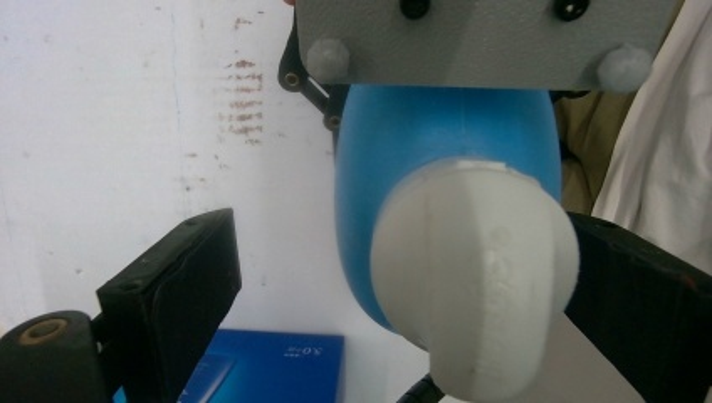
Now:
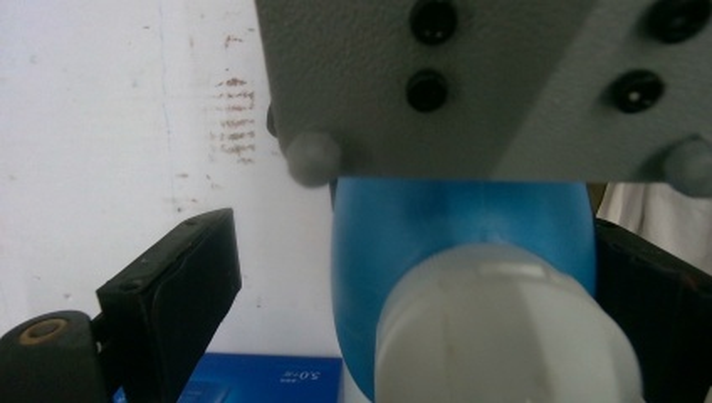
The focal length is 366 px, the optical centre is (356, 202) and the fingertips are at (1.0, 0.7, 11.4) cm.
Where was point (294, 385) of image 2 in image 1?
[297, 359]
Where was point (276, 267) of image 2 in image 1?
[280, 247]
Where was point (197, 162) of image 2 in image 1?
[206, 142]
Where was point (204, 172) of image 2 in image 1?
[212, 152]
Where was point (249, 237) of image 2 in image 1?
[254, 216]
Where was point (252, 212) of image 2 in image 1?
[259, 191]
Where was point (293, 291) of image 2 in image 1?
[296, 270]
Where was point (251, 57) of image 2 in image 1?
[260, 39]
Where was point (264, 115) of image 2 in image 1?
[272, 95]
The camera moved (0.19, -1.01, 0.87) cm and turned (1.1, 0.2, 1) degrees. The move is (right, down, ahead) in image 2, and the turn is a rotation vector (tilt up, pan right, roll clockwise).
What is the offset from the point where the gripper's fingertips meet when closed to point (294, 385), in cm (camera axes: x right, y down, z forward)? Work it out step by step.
In image 1: (297, 359)
Lens distortion: small
With the camera's turn undone = (297, 359) rotated by (-1.1, -0.2, -1) degrees = (298, 369)
Disparity in y = 369 - 385 = -16 px
Pixels from centre = 369 - 202 = 167 px
Depth = (focal length * move down - pixels from centre * move ahead) / disparity = (366 * (-1.01) - 167 * 0.87) / (-16) = (-369.66 - 145.29) / (-16) = -514.95 / (-16) = 32.2 cm
Right of the camera ≈ -5.5 cm
Down from the camera ≈ 16.3 cm
Offset = (right, down, depth) - fingertips = (-5.5, 16.3, 32.2) - (1.0, 0.7, 11.4) = (-6.5, 15.6, 20.8) cm
If I closed now, would that point be between the fingertips? no
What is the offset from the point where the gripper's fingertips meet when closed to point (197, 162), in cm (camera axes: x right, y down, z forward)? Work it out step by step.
In image 1: (206, 142)
Lens distortion: small
With the camera's turn undone = (206, 142) rotated by (-1.1, -0.2, -1) degrees = (204, 152)
Disparity in y = 152 - 162 = -10 px
Pixels from centre = 152 - 202 = -50 px
Depth = (focal length * move down - pixels from centre * move ahead) / disparity = (366 * (-1.01) - (-50) * 0.87) / (-10) = (-369.66 - (-43.5)) / (-10) = -326.16 / (-10) = 32.6 cm
Right of the camera = (x - centre x) * depth / focal length = (197 - 356) * 32.6 / 366 = -14.2 cm
Down from the camera = (y - centre y) * depth / focal length = (162 - 202) * 32.6 / 366 = -3.6 cm
Offset = (right, down, depth) - fingertips = (-14.2, -3.6, 32.6) - (1.0, 0.7, 11.4) = (-15.2, -4.3, 21.2) cm
If I closed now, would that point be between the fingertips? no
